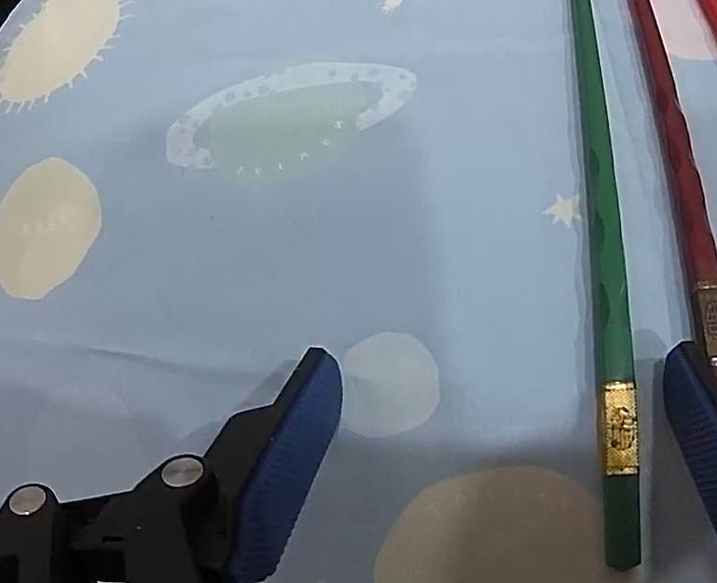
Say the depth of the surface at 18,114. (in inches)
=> about 7.6 inches
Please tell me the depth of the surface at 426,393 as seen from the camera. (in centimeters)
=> about 12.6 centimeters
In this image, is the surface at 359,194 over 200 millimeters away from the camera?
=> no
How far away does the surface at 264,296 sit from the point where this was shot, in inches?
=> about 5.6 inches
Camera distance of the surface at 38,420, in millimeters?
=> about 144 millimeters
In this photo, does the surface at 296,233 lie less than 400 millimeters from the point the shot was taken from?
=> yes
